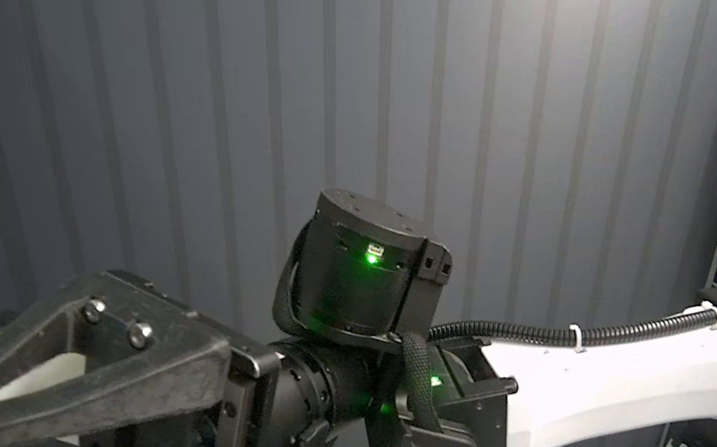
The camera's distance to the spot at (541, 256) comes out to 611 millimeters.
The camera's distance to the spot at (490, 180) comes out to 591 millimeters.
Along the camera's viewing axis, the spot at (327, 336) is 245 millimeters out.
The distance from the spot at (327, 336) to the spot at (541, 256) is 440 millimeters.
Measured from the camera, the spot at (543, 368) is 278 millimeters away.
